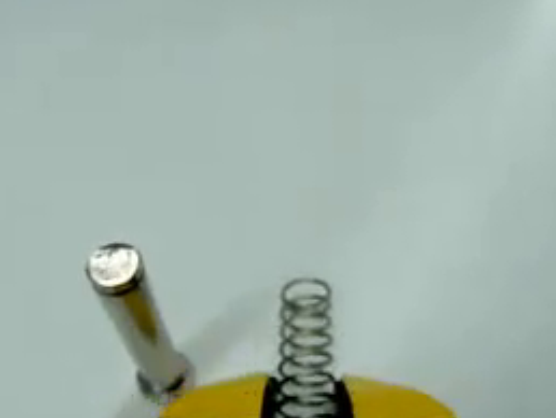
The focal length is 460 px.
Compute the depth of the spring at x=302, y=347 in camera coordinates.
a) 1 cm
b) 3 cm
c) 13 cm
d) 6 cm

c

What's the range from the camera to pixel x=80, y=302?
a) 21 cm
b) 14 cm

b

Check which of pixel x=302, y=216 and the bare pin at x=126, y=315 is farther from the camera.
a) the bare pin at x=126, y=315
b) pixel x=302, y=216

b

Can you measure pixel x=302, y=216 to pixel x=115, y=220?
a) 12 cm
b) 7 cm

b

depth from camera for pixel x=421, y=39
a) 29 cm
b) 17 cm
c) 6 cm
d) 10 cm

a

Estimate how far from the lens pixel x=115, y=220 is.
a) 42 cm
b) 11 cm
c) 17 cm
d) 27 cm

c

